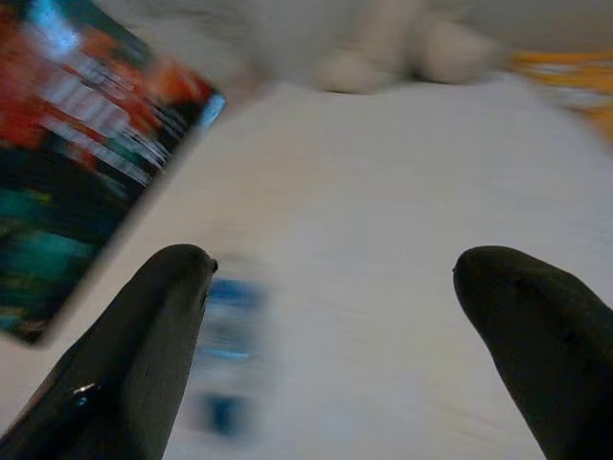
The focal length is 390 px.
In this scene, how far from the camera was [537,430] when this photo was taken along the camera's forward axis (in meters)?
0.08

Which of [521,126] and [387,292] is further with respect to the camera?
[521,126]

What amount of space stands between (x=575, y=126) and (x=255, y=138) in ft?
2.11

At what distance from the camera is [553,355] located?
6.9 cm

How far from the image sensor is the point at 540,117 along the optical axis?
79.7cm

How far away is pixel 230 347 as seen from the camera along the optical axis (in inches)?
11.42

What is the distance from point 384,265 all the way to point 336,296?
0.225 feet

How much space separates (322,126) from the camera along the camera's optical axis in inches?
34.21

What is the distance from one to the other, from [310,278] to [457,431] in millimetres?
190

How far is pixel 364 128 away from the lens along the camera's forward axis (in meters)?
0.83

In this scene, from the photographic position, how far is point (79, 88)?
0.726 ft

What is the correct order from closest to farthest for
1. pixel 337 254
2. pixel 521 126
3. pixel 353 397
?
pixel 353 397, pixel 337 254, pixel 521 126

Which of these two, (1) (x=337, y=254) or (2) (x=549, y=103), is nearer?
(1) (x=337, y=254)

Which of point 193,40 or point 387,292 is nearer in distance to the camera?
point 387,292

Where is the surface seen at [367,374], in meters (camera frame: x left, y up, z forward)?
(-0.046, -0.109, 0.291)

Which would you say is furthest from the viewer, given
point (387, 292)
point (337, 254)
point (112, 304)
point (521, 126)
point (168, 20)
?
point (168, 20)

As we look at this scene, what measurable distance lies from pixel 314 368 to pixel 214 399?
76mm

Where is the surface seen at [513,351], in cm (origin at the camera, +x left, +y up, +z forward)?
(-4.4, -2.6, 8.1)

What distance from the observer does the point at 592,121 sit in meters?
0.75

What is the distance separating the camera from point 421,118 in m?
0.84

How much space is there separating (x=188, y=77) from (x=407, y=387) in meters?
0.26

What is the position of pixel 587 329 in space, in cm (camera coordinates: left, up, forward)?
(-4.6, -1.6, 6.3)

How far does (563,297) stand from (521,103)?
0.95 meters
